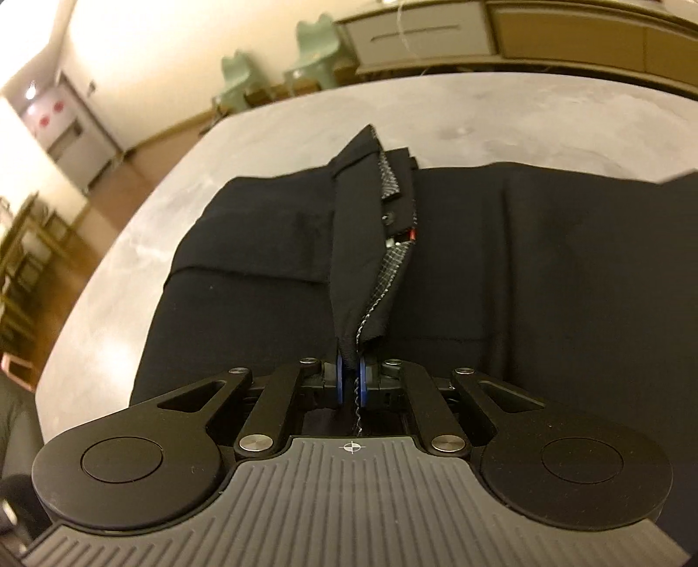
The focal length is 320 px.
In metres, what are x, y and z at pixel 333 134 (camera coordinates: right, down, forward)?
(-0.023, -0.146, 0.306)

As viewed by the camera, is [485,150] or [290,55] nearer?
[485,150]

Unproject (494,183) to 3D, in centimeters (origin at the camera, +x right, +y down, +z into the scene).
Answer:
(8.4, -5.9, 18.1)

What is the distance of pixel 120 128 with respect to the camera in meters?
2.994

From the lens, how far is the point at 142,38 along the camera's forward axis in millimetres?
1727

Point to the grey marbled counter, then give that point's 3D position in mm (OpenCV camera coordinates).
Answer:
[436, 114], at (73, -150, 263)

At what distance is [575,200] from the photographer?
0.154 metres

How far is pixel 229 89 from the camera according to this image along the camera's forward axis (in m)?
1.719

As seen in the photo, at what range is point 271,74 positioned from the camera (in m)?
1.819

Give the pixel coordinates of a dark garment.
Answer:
(271, 271)

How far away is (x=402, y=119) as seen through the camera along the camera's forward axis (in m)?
0.278

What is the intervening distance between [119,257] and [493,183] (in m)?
0.444

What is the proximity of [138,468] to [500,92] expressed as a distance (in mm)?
351

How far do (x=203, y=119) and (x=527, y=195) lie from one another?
9.712ft

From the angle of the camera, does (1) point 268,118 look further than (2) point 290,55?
No

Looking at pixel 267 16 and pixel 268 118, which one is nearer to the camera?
pixel 268 118

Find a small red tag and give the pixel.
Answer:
(412, 236)

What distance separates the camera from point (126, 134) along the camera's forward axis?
3.040 m

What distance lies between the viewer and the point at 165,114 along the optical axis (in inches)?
98.98

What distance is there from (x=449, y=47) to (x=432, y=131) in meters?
1.060
